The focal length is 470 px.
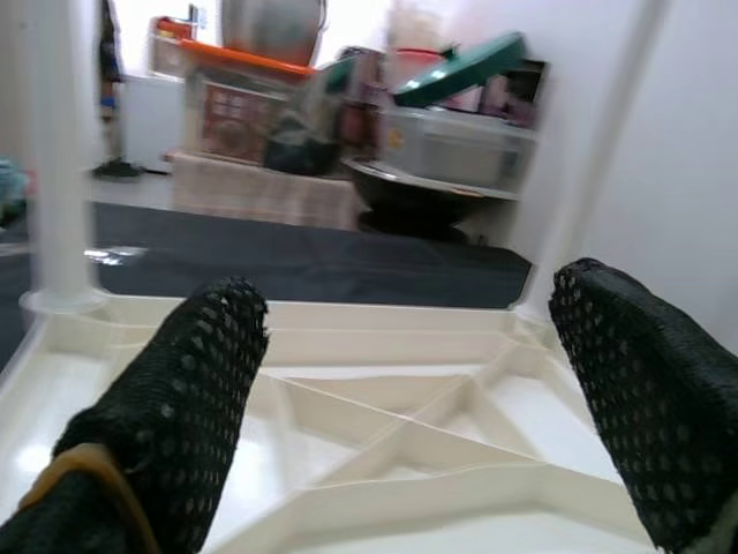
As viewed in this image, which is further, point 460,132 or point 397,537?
point 460,132

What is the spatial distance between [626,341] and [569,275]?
0.074 ft

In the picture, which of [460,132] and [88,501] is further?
[460,132]

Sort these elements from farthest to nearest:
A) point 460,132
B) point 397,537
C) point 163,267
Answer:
point 460,132, point 163,267, point 397,537

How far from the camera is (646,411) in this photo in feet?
0.225

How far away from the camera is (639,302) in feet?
0.252

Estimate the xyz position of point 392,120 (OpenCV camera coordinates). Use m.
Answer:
(0.050, -0.306, 0.935)

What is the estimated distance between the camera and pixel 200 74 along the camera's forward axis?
106.6 cm

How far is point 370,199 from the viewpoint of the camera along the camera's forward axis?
0.934 metres

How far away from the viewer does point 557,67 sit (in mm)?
828

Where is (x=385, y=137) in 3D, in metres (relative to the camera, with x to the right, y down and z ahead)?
(0.037, -0.279, 0.963)

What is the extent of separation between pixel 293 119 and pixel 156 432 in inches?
45.89

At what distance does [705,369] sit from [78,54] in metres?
0.391

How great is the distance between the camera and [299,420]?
271 mm

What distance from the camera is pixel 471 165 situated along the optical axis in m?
0.888

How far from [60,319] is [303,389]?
6.82 inches

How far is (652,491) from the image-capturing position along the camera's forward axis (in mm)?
71

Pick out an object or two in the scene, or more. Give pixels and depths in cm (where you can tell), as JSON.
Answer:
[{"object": "ribbed underside", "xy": [381, 426], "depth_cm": 26.8}, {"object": "basin", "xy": [418, 201]}]
